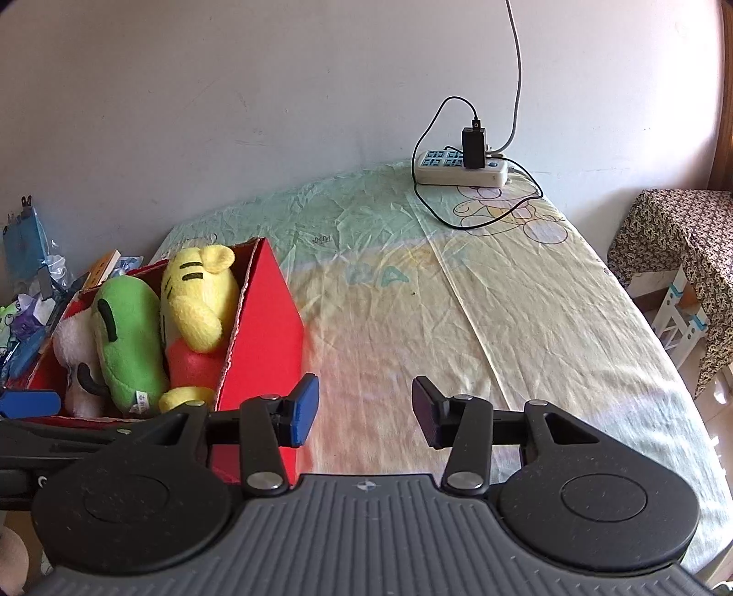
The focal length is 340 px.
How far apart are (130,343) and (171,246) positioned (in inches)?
17.87

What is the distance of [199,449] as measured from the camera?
2.59 inches

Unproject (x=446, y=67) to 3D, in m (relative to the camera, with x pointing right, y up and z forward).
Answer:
(0.143, 0.426, 0.518)

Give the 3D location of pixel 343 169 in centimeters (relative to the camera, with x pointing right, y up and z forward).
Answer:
(-4.9, 25.1, 63.4)

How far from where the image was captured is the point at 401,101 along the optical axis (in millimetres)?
555

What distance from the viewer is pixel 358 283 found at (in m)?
0.413

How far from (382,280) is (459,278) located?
91 millimetres

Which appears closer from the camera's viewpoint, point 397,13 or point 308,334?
point 308,334

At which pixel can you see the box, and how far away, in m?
[270,321], 0.274 m

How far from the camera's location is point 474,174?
50.3cm

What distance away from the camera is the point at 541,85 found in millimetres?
542

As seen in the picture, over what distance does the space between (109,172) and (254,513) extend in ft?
2.519

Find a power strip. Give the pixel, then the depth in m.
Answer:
(461, 172), 0.510 m

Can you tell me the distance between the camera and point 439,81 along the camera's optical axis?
1.760 ft

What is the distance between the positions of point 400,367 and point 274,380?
0.121 meters

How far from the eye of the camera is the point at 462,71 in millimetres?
524

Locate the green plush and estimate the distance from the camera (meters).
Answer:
(128, 334), 0.205 meters

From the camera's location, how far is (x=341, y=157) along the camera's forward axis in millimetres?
616

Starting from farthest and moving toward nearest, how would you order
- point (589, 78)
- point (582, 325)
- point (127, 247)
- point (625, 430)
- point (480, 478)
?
point (127, 247) → point (589, 78) → point (582, 325) → point (625, 430) → point (480, 478)

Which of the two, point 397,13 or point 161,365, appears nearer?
point 161,365

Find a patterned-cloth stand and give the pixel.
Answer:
(678, 238)
